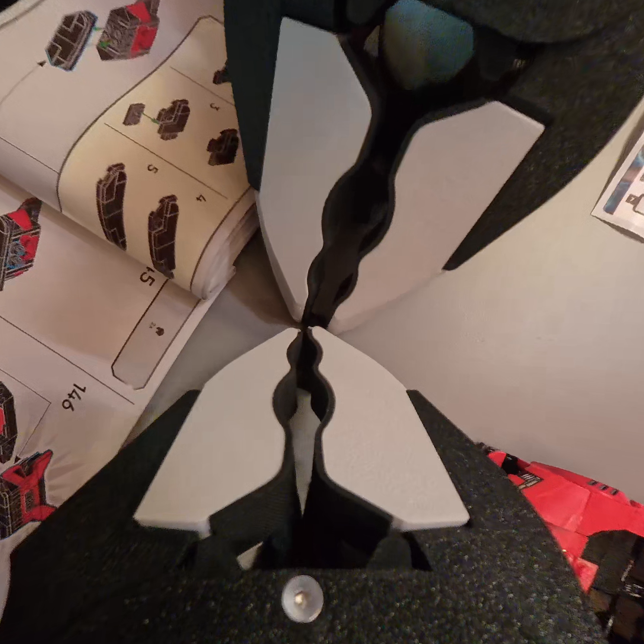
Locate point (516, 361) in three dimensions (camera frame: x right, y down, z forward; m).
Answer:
(0.083, 0.018, 0.152)

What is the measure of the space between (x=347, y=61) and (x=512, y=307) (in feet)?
0.38

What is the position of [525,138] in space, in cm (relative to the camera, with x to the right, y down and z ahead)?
(4.7, -4.2, 8.8)

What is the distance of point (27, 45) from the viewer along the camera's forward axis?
5.63 inches

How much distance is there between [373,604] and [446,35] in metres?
0.12

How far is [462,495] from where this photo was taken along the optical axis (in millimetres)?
67

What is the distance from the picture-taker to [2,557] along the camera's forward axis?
0.14 meters

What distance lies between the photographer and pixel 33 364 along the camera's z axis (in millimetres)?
146

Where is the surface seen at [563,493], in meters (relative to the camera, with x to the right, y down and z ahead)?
(0.086, 0.061, 0.121)

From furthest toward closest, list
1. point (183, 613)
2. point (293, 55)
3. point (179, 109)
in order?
point (179, 109)
point (293, 55)
point (183, 613)

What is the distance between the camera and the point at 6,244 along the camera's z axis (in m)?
0.15

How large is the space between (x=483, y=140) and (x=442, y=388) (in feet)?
0.31

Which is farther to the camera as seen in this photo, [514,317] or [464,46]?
[514,317]

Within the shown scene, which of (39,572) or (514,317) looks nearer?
(39,572)

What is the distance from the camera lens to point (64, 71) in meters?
0.14

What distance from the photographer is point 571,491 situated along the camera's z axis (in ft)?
0.40

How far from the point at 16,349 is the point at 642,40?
0.715 feet

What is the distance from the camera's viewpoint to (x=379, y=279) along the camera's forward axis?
11.9 cm

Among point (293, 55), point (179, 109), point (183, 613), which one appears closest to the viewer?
point (183, 613)

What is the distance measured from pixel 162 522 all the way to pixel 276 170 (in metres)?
0.09

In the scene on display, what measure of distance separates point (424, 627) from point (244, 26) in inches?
4.83

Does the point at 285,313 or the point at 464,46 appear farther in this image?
the point at 285,313

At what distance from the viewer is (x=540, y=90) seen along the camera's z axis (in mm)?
83
